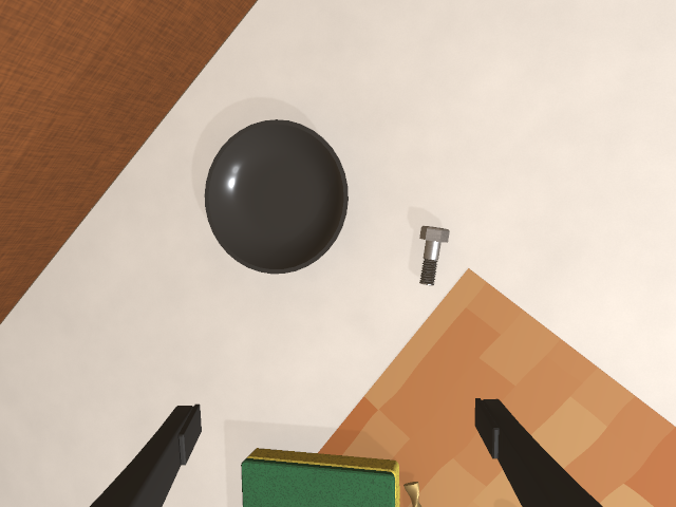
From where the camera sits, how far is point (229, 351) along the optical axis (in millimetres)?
407

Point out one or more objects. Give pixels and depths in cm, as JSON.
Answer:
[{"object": "bolt", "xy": [431, 251], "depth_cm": 35.3}, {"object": "bowl", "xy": [276, 196], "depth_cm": 38.6}]

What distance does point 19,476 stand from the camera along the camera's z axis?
46.5cm

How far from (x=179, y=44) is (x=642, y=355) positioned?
0.564 m

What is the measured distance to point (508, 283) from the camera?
1.162 feet

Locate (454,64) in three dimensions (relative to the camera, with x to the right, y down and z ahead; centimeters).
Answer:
(7.3, -11.9, 35.4)

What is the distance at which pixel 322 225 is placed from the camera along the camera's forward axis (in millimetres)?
376

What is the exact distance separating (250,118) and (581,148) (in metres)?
0.216

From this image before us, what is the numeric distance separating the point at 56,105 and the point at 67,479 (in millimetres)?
363

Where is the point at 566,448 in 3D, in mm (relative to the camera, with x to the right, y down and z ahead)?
(142, 121, 351)

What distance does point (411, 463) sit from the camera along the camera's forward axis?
377 mm

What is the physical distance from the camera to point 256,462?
380mm

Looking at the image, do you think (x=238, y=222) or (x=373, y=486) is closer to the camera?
(x=373, y=486)

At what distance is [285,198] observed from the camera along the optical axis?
0.384m

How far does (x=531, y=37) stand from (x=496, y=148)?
0.068 m

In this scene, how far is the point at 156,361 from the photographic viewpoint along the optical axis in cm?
42.4
